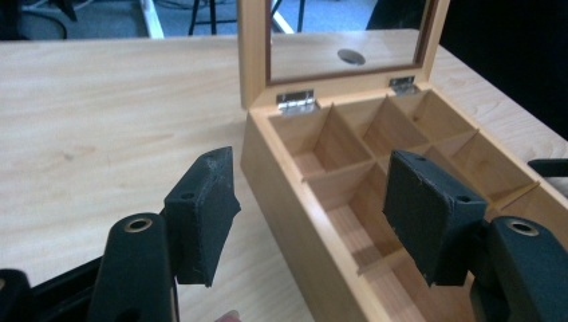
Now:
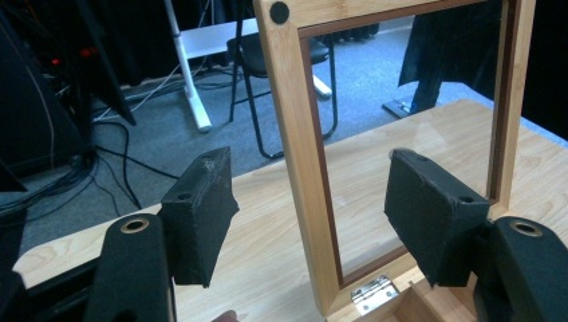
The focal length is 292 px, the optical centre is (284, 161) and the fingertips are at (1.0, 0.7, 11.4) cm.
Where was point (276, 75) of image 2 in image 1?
out of view
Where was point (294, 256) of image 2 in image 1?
[229, 104]
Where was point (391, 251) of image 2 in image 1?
[323, 72]
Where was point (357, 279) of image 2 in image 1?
[283, 83]
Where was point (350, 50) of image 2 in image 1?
out of view
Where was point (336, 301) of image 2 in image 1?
[261, 97]
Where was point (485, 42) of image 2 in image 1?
out of view
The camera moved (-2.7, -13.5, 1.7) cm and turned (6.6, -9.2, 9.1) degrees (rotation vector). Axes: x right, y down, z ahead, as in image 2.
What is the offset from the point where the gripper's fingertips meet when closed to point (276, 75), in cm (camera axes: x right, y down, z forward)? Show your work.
Match in image 1: out of view, so can't triangulate
Estimated depth ≈ 15.8 cm
Right of the camera = (x − centre x) × depth ÷ focal length = (276 − 284) × 15.8 ÷ 292 = -0.4 cm
Down from the camera = (y − centre y) × depth ÷ focal length = (75 − 161) × 15.8 ÷ 292 = -4.7 cm
From the fingertips = (right, down, depth) − fingertips = (-0.4, -4.7, 15.8) − (1.0, 0.7, 11.4) = (-1.4, -5.4, 4.4) cm
Between the fingers? no
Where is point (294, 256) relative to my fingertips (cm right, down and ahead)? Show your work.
Match in image 1: (229, 104)
Lens distortion: small
Corrected for the turn = (229, 104) rotated by (-6.6, 9.2, -9.1) degrees = (271, 144)
Parallax in y = 144 − 256 = -112 px
Pixels from centre = 144 − 161 = -17 px
Depth = (focal length × move down − pixels from centre × move ahead) ÷ parallax = (292 × (-13.5) − (-17) × 1.7) ÷ (-112) = (-3942 − (-28.9)) ÷ (-112) = -3913.1 ÷ (-112) = 34.9 cm
Right of the camera = (x − centre x) × depth ÷ focal length = (294 − 284) × 34.9 ÷ 292 = 1.2 cm
Down from the camera = (y − centre y) × depth ÷ focal length = (256 − 161) × 34.9 ÷ 292 = 11.4 cm
From the fingertips = (right, down, depth) − fingertips = (1.2, 11.4, 34.9) − (1.0, 0.7, 11.4) = (0.2, 10.7, 23.5) cm
Between the fingers? no
